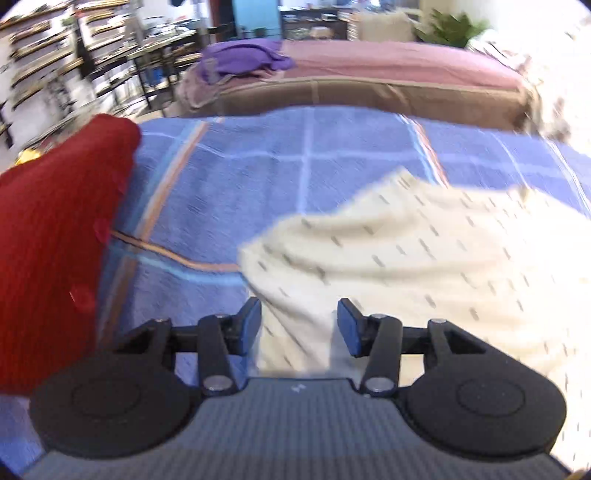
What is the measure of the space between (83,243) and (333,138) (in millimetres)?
304

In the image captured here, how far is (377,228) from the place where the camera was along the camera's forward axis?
8.91 inches

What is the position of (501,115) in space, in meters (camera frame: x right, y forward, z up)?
(0.725, 0.712, 0.433)

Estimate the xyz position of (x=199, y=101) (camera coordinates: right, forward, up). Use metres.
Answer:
(-0.285, 0.682, 0.388)

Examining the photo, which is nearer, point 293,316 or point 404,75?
point 293,316

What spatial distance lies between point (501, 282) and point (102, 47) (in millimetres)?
4437

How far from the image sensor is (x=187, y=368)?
162 millimetres

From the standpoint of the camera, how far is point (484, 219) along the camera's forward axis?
0.766 feet

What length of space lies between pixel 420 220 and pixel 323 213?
94mm

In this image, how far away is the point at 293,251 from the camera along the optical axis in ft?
0.705

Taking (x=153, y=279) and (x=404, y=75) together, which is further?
(x=404, y=75)

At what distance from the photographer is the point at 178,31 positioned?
2.360 meters

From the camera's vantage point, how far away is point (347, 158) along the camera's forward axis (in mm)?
314

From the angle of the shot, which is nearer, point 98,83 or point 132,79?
point 98,83

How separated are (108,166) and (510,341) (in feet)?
1.102

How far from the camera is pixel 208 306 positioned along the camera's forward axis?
0.673 ft

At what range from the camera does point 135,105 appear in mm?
2734

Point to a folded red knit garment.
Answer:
(55,229)
